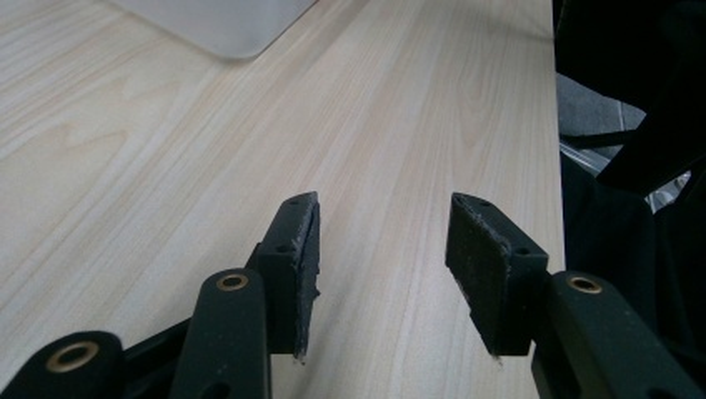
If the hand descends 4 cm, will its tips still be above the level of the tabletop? yes
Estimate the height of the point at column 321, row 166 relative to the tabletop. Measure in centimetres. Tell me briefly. It's 0.0 cm up.
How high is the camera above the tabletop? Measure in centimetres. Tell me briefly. The camera is at 14.9 cm.
